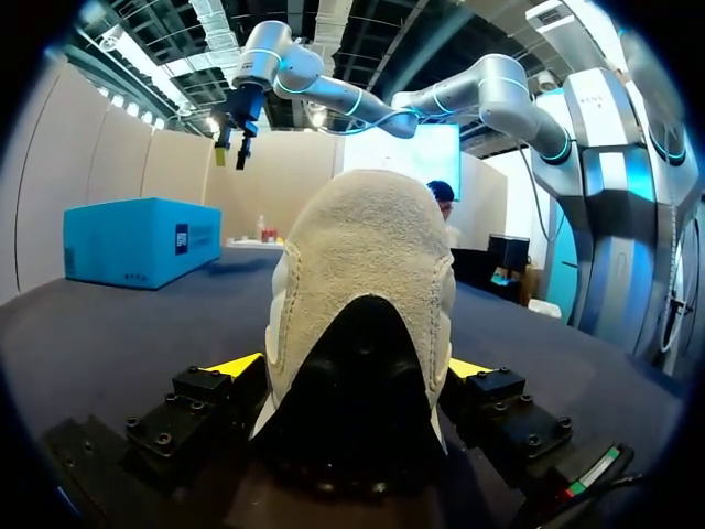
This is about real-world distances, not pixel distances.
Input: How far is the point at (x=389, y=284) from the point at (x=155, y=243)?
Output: 0.36m
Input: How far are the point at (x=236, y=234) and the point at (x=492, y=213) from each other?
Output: 2.91m
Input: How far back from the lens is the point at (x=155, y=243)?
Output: 0.26m
